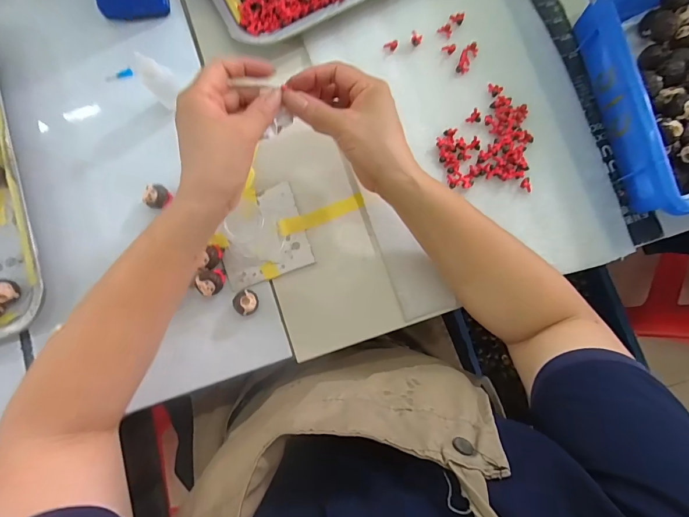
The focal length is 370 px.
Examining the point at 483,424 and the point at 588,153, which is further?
the point at 588,153

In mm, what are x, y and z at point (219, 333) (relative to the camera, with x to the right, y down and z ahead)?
(-125, 76, 369)

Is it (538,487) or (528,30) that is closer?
(538,487)

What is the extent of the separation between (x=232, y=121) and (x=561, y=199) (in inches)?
13.00

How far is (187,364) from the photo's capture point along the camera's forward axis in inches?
14.15

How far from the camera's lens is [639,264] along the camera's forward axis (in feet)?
3.476

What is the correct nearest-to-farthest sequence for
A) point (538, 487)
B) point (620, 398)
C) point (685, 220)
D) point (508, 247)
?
1. point (538, 487)
2. point (620, 398)
3. point (508, 247)
4. point (685, 220)

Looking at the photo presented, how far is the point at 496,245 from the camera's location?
1.007ft

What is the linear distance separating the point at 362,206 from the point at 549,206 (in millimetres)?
195

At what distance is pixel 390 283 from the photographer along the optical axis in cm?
37.6

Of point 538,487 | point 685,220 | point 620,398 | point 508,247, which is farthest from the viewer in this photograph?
point 685,220

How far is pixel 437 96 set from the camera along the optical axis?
1.318 feet

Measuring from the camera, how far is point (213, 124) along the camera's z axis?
26.5 centimetres

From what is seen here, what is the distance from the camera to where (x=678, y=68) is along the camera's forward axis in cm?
36.9

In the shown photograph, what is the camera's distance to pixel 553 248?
14.71 inches

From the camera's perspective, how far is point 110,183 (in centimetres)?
40.2

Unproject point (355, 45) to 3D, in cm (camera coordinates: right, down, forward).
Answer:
(1.2, -23.5, 40.5)

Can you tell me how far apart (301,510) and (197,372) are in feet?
0.602

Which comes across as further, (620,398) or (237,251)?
(237,251)

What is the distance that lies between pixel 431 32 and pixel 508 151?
160 mm

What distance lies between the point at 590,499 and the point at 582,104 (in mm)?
388

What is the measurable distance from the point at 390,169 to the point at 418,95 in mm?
159

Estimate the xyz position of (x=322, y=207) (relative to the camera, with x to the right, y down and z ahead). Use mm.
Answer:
(-23, -54, 389)
